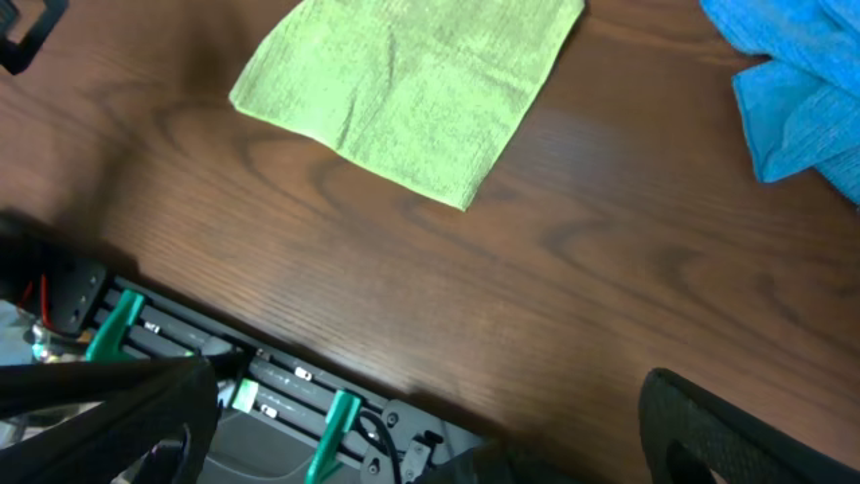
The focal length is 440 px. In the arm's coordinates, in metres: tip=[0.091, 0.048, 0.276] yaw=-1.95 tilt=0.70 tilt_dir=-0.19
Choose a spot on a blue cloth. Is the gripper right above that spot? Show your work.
Blue cloth: pixel (798, 92)
Where the gripper would land: (482, 367)
Error right in the image ≈ 0.272 m
Error up in the image ≈ 0.223 m
Image right, in the arm's axes = (cos(yaw), sin(yaw)) = (cos(-1.95), sin(-1.95)) = (-0.370, -0.929)
Image up, in the arm's axes = (-sin(yaw), cos(yaw)) = (0.929, -0.370)
Move = error right · image right + error up · image up = 0.272 · (-0.370, -0.929) + 0.223 · (0.929, -0.370) = (0.107, -0.335) m
Target = tip + move = (0.091, 0.048) + (0.107, -0.335) = (0.198, -0.287) m
Distance to move = √(0.107² + (-0.335)²) = 0.352 m
Lined up (within 0.02 m)? 0.352 ≥ 0.02, so no
